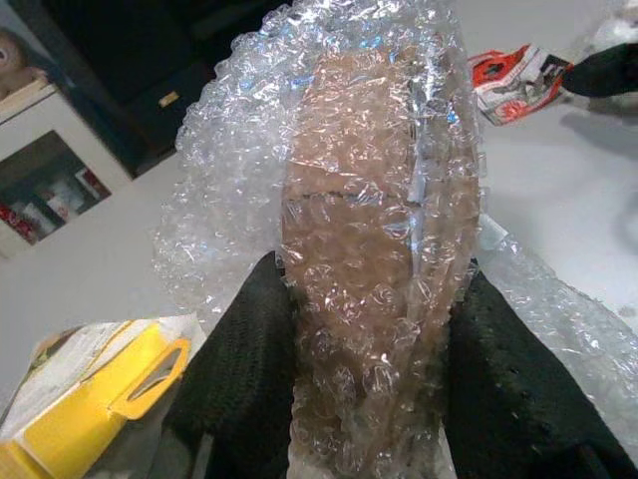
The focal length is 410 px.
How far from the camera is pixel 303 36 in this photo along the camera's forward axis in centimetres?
10.1

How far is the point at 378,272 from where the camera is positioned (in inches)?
2.95

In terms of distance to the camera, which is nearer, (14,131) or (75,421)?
(75,421)

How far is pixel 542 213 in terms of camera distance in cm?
23.3

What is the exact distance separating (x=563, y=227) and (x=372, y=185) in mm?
187

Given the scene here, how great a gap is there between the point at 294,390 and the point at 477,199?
0.173 feet

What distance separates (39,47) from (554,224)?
1327 millimetres

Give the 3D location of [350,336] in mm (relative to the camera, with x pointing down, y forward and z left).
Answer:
(18, 75, -5)

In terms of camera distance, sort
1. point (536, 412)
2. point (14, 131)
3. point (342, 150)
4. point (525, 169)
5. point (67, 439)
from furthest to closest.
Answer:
1. point (14, 131)
2. point (525, 169)
3. point (67, 439)
4. point (342, 150)
5. point (536, 412)

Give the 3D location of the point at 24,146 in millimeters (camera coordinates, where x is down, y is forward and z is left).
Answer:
(-208, 899, 667)

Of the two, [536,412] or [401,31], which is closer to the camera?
[536,412]

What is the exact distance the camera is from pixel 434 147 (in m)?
0.079

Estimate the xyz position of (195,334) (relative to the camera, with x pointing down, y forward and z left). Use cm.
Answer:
(5.4, 22.7, 7.1)

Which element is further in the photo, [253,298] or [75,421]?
[75,421]

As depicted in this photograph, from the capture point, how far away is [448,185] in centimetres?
7.7

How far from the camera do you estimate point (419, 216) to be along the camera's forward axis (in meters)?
0.075

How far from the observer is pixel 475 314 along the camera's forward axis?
67mm

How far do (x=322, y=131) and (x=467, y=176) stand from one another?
31mm

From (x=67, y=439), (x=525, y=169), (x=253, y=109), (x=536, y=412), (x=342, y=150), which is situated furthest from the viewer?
(x=525, y=169)

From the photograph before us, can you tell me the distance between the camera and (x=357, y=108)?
0.086 meters

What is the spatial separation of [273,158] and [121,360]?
16.6 centimetres

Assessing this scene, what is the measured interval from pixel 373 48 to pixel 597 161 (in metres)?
0.216

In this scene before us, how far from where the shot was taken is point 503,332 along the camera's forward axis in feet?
0.211
